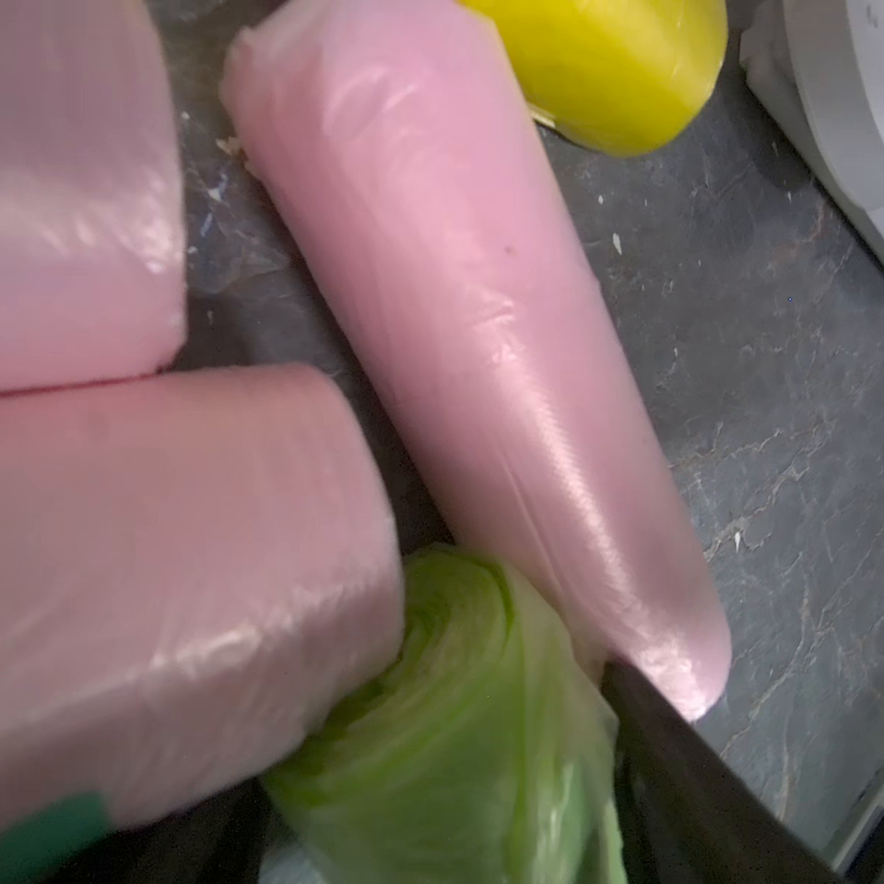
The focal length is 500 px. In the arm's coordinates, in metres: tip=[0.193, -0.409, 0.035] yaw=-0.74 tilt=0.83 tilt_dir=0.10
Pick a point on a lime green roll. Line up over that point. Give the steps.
Lime green roll: at (469, 734)
Where the gripper would land: (440, 703)
Offset right in the image ≈ -0.016 m (measured in the arm's xy plane; from this camera angle, the point appears right of the landing spot)
Offset up in the image ≈ 0.009 m (measured in the arm's xy plane; from this camera angle, the point appears below the landing spot)
Image right, in the arm's axes = (cos(yaw), sin(yaw)) = (cos(-0.74), sin(-0.74)) = (0.738, -0.674)
Image up, in the arm's axes = (-sin(yaw), cos(yaw)) = (0.674, 0.738)
Move = offset right × image right + offset up × image up = -0.016 × (0.738, -0.674) + 0.009 × (0.674, 0.738) = (-0.006, 0.017) m
New position = tip + move = (0.193, -0.409) + (-0.006, 0.017) = (0.187, -0.392) m
Distance to move = √((-0.006)² + 0.017²) = 0.018 m
Lined up to begin with (within 0.02 m)? 0.018 < 0.02, so yes
